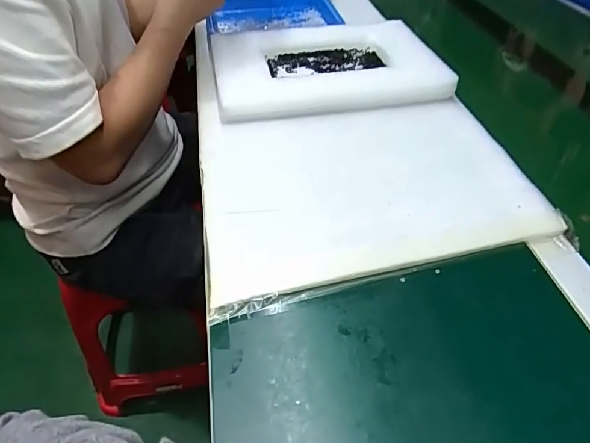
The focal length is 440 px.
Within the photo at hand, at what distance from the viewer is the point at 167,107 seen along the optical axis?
0.809 metres

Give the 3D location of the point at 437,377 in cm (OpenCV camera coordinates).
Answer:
(10.6, 11.6, 32.5)

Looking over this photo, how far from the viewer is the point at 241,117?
531mm

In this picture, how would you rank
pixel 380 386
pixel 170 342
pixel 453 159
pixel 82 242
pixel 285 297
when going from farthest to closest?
pixel 170 342
pixel 82 242
pixel 453 159
pixel 285 297
pixel 380 386

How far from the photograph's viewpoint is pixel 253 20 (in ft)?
2.464

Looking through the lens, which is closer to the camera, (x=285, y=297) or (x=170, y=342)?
(x=285, y=297)

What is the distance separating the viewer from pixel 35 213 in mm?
662

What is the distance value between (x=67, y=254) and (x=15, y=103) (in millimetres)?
291

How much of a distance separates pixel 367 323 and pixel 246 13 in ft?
1.968

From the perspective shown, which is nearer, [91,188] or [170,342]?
[91,188]

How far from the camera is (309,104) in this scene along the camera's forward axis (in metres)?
0.547

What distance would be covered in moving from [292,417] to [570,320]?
0.243 m

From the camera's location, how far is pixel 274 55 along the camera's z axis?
611 mm

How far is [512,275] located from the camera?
0.381 m

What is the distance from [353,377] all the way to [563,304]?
0.194m

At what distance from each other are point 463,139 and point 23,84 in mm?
481

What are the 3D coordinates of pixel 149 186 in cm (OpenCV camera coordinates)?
(-22.1, -5.3, 66.3)

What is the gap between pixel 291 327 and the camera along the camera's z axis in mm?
346

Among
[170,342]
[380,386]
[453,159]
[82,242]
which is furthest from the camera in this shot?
[170,342]

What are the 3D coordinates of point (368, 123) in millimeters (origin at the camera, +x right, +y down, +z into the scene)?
(92, -124, 551)

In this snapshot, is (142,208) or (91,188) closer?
(91,188)

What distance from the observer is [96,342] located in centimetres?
85.1

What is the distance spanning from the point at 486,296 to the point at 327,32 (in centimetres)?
43.1
